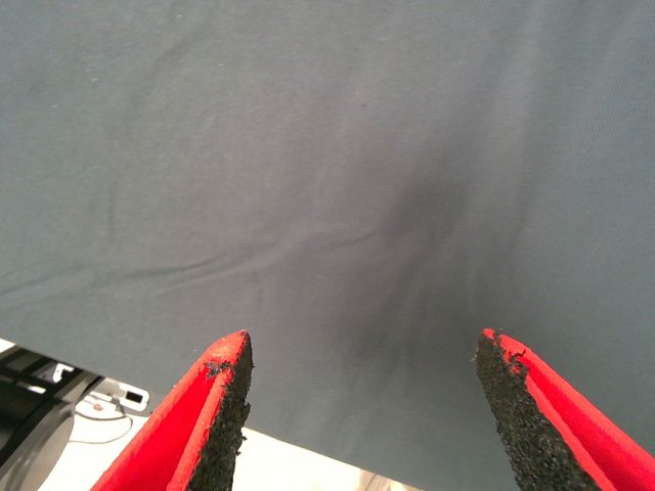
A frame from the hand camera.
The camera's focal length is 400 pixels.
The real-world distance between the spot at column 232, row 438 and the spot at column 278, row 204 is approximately 12.6 cm.
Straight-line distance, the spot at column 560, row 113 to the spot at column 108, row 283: 23.3 cm.
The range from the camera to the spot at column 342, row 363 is 22.0 cm.
